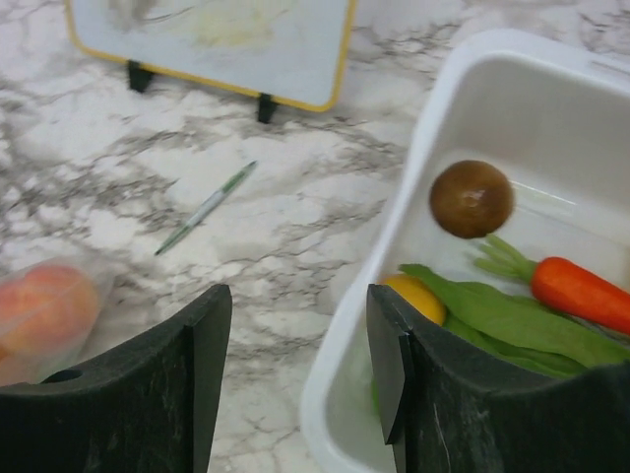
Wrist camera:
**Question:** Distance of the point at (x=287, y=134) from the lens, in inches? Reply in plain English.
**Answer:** The point at (x=287, y=134) has a depth from the camera of 17.6 inches.

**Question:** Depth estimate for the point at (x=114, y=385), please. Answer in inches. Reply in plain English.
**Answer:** The point at (x=114, y=385) appears at a camera distance of 2.6 inches.

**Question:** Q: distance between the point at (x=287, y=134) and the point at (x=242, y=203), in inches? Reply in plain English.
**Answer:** The estimated distance from the point at (x=242, y=203) to the point at (x=287, y=134) is 3.4 inches.

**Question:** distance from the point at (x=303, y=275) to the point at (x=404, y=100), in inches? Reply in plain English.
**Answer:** The real-world distance between the point at (x=303, y=275) and the point at (x=404, y=100) is approximately 8.2 inches.

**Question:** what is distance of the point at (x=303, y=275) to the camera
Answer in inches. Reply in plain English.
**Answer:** The point at (x=303, y=275) sits 16.4 inches from the camera.

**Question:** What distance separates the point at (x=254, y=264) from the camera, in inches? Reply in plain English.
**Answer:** Measured from the camera, the point at (x=254, y=264) is 16.7 inches away.

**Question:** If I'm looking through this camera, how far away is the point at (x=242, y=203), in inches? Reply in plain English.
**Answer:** From the lens, the point at (x=242, y=203) is about 17.2 inches away.

